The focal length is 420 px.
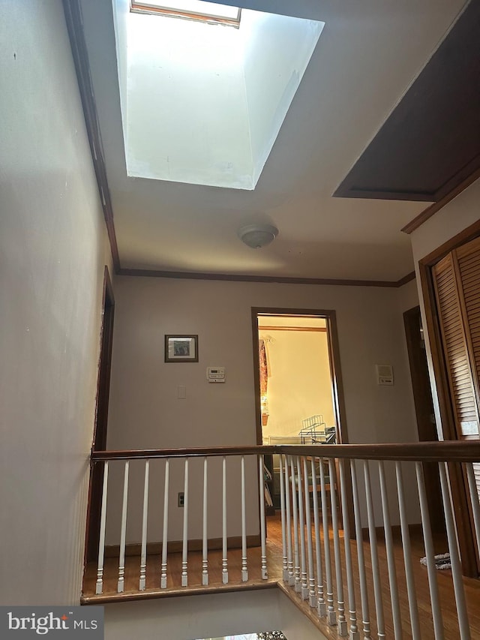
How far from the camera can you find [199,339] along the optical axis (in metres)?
3.75

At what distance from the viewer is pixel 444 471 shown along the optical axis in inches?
45.5

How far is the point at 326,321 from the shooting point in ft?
13.6

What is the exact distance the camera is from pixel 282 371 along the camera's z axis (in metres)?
6.76

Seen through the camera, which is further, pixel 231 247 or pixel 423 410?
pixel 423 410

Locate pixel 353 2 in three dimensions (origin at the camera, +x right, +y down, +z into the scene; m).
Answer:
(0.40, -1.12, 1.47)

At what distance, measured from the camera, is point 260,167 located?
2365mm

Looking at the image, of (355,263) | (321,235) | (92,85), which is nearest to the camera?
(92,85)

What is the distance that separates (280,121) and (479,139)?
1.08 metres

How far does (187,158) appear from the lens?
2455mm

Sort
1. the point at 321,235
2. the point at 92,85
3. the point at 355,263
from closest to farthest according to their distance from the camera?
the point at 92,85
the point at 321,235
the point at 355,263

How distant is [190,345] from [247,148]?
1811 mm

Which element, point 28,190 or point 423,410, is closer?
point 28,190

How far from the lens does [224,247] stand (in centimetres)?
335

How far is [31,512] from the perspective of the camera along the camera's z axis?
1.26m

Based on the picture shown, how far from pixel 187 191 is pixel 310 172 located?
29.2 inches

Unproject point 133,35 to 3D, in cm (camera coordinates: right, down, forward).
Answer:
(-58, -153, 224)

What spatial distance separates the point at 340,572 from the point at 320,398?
5031 mm

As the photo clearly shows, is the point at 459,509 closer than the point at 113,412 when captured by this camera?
Yes

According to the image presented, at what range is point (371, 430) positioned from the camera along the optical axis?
3879 millimetres

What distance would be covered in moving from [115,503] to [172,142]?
266 cm

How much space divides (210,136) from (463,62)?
1339mm

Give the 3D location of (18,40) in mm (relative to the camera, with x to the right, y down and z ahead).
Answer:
(-529, -667, 993)
